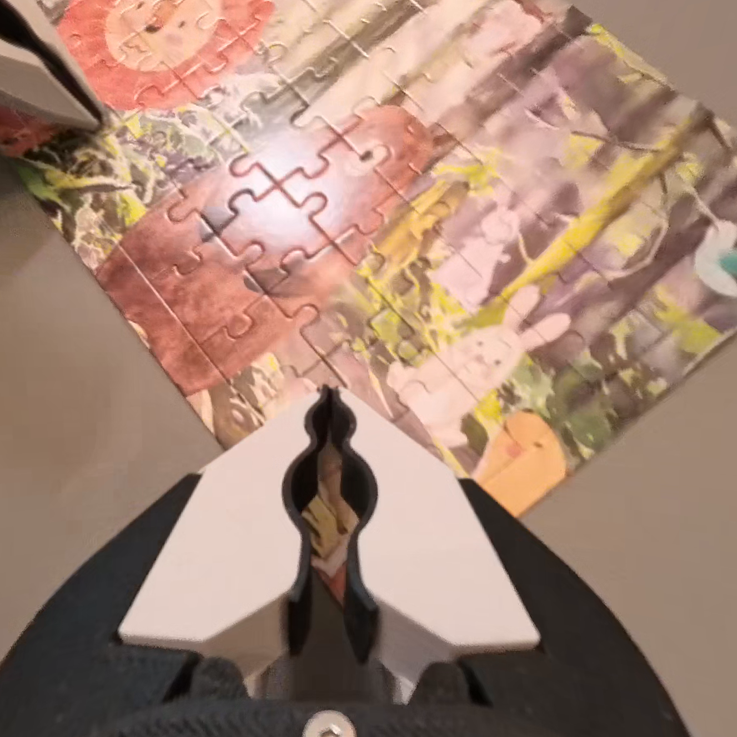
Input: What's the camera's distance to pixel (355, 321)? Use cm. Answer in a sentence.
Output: In this image, the depth of pixel (355, 321) is roughly 16.6 cm.
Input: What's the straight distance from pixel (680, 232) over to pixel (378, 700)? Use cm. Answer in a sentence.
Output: Pixel (680, 232) and pixel (378, 700) sit about 18.9 cm from each other.
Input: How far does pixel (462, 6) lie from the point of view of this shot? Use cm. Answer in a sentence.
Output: Along the camera's viewing axis, pixel (462, 6) is 21.3 cm out.
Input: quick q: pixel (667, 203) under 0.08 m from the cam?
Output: no
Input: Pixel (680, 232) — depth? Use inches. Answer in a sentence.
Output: Seen from the camera, pixel (680, 232) lies at a depth of 7.0 in.
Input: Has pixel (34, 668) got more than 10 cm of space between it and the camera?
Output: no
